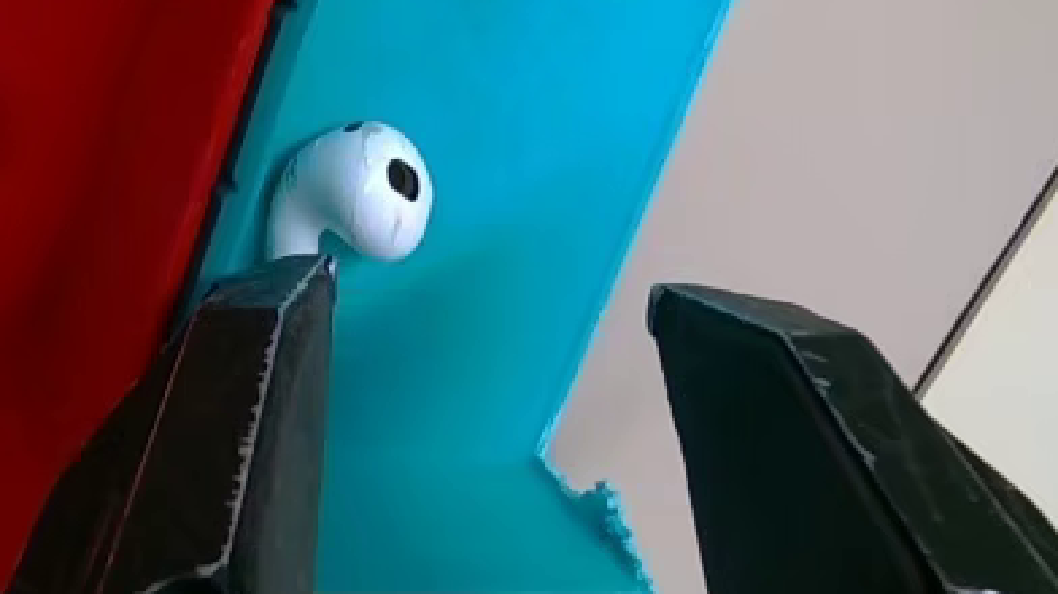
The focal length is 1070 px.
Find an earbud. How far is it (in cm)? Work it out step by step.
Location: (349, 187)
Opposite edges: (274, 189), (433, 193)
Span in pixels = √((433 − 274)² + (193 − 189)²) = 159 px
Real span ≈ 1.7 cm
Depth = focal length × real span ÷ span in pixels = 1070 × 1.7 ÷ 159 = 11.4 cm
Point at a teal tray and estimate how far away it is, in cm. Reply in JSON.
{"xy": [562, 1], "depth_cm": 13.0}
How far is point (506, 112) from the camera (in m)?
0.131
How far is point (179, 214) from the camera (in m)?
0.100
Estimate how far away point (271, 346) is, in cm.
7.8
